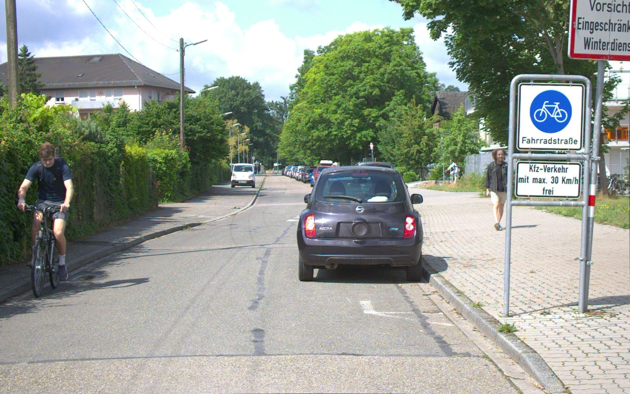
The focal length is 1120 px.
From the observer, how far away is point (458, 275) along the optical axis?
14.4 meters

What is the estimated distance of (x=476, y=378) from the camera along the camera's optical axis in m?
7.89

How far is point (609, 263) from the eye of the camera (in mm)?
15067

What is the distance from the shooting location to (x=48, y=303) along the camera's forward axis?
12.9 meters

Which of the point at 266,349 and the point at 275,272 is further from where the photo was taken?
the point at 275,272

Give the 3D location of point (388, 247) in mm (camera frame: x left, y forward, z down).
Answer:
(-962, 14314, 688)

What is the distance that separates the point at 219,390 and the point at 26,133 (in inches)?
412

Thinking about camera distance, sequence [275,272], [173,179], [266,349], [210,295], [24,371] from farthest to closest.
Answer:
[173,179], [275,272], [210,295], [266,349], [24,371]

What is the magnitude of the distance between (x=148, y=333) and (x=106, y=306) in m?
2.45

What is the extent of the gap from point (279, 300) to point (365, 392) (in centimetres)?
518

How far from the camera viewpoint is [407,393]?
7.37m

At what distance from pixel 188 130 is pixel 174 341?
49.3 meters

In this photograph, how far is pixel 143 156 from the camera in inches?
1403

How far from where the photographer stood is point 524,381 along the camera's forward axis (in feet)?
25.7

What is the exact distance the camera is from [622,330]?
919 centimetres

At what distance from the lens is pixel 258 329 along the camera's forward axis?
1030 centimetres

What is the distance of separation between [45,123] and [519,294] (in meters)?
10.6

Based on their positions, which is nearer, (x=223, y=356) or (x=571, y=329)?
(x=223, y=356)

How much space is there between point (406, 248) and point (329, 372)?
20.9ft

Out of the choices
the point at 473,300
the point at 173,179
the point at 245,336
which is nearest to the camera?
the point at 245,336

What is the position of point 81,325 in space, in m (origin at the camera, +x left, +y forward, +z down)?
(2.24, 10.90, 1.28)

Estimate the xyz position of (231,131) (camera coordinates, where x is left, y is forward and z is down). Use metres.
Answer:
(4.43, 60.96, -3.31)

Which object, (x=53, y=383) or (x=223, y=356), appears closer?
(x=53, y=383)
